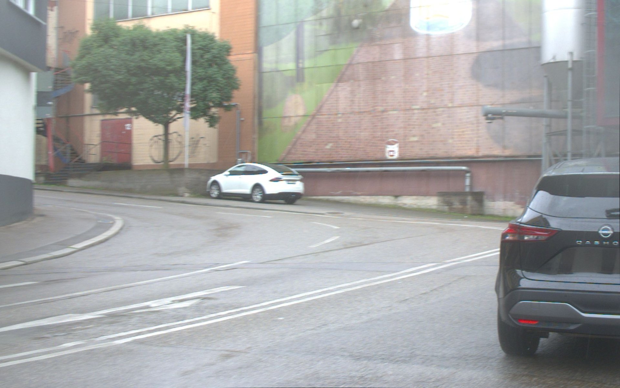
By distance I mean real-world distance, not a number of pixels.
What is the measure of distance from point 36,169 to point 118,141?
34.9 meters

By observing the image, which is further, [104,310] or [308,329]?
[104,310]

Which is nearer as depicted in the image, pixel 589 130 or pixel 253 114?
pixel 589 130

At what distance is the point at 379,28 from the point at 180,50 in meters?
9.45

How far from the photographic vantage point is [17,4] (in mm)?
24902

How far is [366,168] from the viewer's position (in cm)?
5203

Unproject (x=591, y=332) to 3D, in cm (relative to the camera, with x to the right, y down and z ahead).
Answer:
(197, 98, 769)

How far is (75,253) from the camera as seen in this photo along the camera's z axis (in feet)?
70.1

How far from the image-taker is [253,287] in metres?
14.5

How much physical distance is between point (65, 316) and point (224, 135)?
151 feet

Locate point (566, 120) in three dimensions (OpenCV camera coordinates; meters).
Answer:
(10.85, -2.88, 46.40)

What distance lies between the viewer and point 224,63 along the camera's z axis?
51320 millimetres

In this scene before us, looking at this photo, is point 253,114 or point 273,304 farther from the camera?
point 253,114

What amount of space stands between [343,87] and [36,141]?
2739 centimetres

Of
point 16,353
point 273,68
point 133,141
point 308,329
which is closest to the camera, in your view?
point 16,353

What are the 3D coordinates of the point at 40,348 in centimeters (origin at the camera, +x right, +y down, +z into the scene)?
(-231, 136, 957)

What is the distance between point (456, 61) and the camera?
1952 inches

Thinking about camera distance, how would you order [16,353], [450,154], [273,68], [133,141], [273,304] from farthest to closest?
1. [133,141]
2. [273,68]
3. [450,154]
4. [273,304]
5. [16,353]

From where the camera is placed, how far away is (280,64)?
55833mm

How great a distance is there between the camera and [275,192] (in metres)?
46.3

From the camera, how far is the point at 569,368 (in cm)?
793

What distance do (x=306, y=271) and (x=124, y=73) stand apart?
116ft

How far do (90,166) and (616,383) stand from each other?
5367 cm
